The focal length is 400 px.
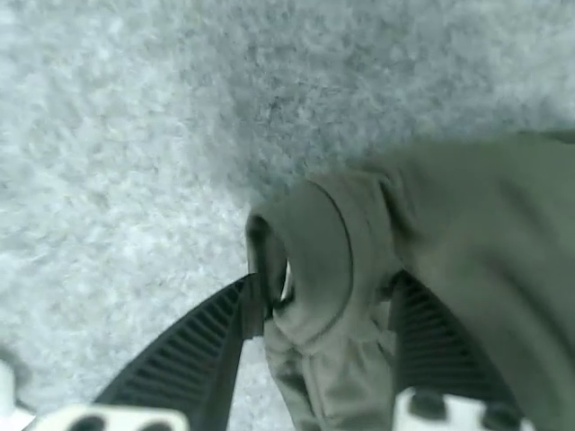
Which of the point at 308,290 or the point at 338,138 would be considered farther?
the point at 338,138

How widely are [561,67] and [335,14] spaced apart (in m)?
0.076

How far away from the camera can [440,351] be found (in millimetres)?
94

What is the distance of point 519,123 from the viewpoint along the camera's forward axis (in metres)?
0.137

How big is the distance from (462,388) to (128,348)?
0.433 ft

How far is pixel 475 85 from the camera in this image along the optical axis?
5.26 inches

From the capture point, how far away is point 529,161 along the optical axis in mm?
125

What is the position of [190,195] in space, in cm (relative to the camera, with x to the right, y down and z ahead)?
(-3.4, -0.8, 14.6)

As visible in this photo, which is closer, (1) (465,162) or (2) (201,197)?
(1) (465,162)

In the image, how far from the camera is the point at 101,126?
13.8 centimetres

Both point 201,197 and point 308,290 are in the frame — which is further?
point 201,197

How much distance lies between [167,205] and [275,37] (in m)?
0.068

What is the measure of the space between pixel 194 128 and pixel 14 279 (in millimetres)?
93

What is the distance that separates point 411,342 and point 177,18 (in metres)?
0.116

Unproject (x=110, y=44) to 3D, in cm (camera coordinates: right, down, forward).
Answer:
(-5.6, -5.5, 13.0)

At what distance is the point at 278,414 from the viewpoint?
179 millimetres

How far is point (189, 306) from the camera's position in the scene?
0.161 meters

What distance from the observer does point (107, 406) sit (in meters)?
0.076

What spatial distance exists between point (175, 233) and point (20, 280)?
2.52 inches

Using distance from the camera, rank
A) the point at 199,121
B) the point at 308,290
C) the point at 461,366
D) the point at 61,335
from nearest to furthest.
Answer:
1. the point at 461,366
2. the point at 308,290
3. the point at 199,121
4. the point at 61,335

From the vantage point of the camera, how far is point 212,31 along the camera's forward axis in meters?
0.128

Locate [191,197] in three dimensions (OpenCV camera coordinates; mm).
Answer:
(-34, -7, 146)

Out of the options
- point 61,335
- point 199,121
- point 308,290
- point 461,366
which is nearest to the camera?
point 461,366
